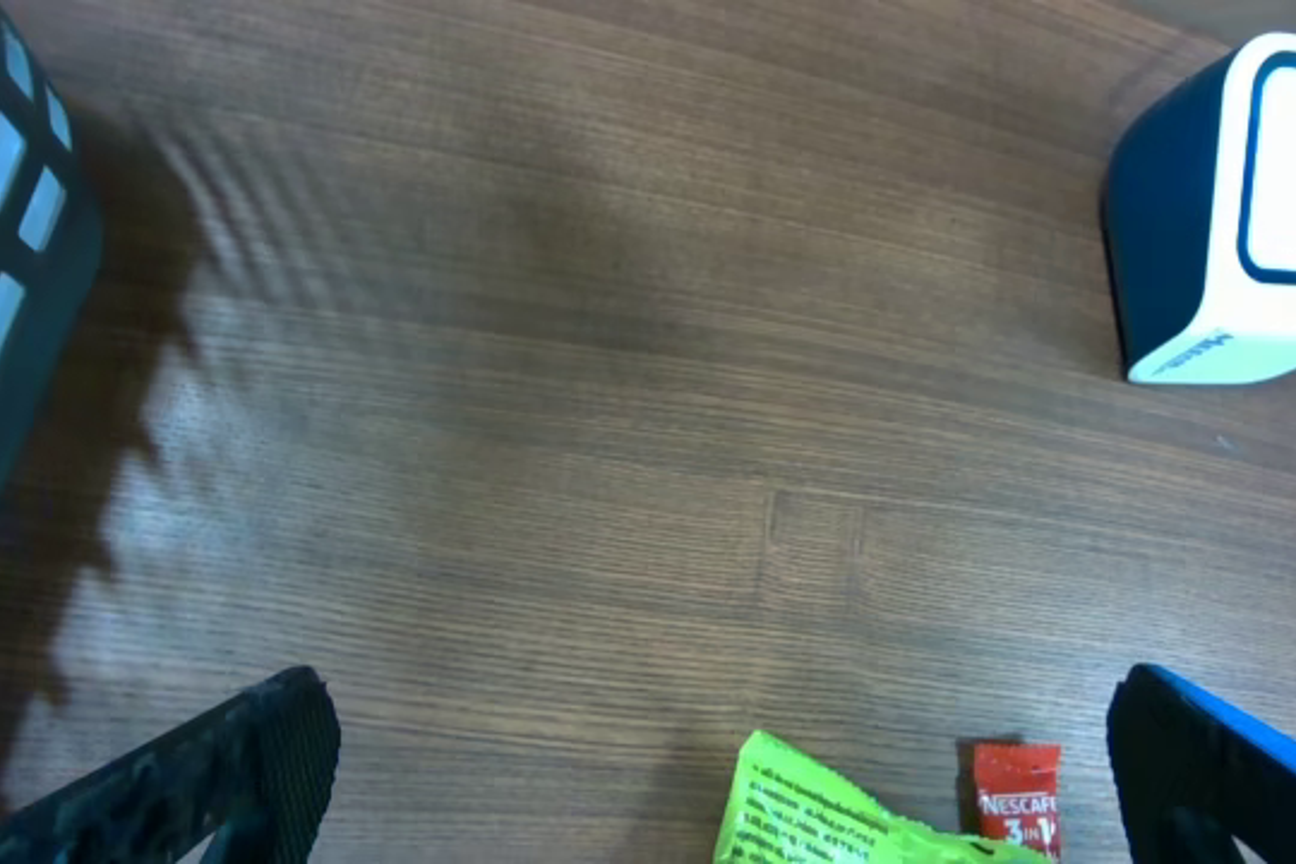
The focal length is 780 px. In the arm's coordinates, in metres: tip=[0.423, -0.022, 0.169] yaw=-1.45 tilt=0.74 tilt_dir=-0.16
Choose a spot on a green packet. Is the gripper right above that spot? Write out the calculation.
Green packet: at (802, 817)
Going straight down, the gripper lands at: (596, 656)
Gap right in the image: about 0.066 m
Gap up in the image: about -0.049 m
Image right, in the arm's axes = (cos(yaw), sin(yaw)) = (cos(-1.45), sin(-1.45)) = (0.121, -0.993)
Image up, in the arm's axes = (-sin(yaw), cos(yaw)) = (0.993, 0.121)
Move = gap right * image right + gap up * image up = 0.066 * (0.121, -0.993) + (-0.049) * (0.993, 0.121) = (-0.041, -0.071) m
Target = tip + move = (0.423, -0.022) + (-0.041, -0.071) = (0.382, -0.093) m
Length of the move = sqrt((-0.041)^2 + (-0.071)^2) = 0.082 m
Lined up (within 0.02 m)? 0.082 >= 0.02, so no
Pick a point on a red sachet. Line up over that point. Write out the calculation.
Red sachet: at (1016, 766)
Going straight down, the gripper lands at: (596, 656)
Gap right in the image: about 0.157 m
Gap up in the image: about -0.040 m
Image right, in the arm's axes = (cos(yaw), sin(yaw)) = (cos(-1.45), sin(-1.45)) = (0.121, -0.993)
Image up, in the arm's axes = (-sin(yaw), cos(yaw)) = (0.993, 0.121)
Move = gap right * image right + gap up * image up = 0.157 * (0.121, -0.993) + (-0.040) * (0.993, 0.121) = (-0.021, -0.161) m
Target = tip + move = (0.423, -0.022) + (-0.021, -0.161) = (0.402, -0.183) m
Length of the move = sqrt((-0.021)^2 + (-0.161)^2) = 0.162 m
Lined up before moving (within 0.02 m)? 0.162 >= 0.02, so no
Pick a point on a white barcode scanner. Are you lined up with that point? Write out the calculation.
White barcode scanner: at (1249, 188)
Going straight down, the gripper lands at: (596, 656)
Gap right in the image: about 0.228 m
Gap up in the image: about 0.172 m
Image right, in the arm's axes = (cos(yaw), sin(yaw)) = (cos(-1.45), sin(-1.45)) = (0.121, -0.993)
Image up, in the arm's axes = (-sin(yaw), cos(yaw)) = (0.993, 0.121)
Move = gap right * image right + gap up * image up = 0.228 * (0.121, -0.993) + 0.172 * (0.993, 0.121) = (0.198, -0.206) m
Target = tip + move = (0.423, -0.022) + (0.198, -0.206) = (0.621, -0.228) m
Length of the move = sqrt(0.198^2 + (-0.206)^2) = 0.286 m
Lined up (within 0.02 m)? 0.286 >= 0.02, so no
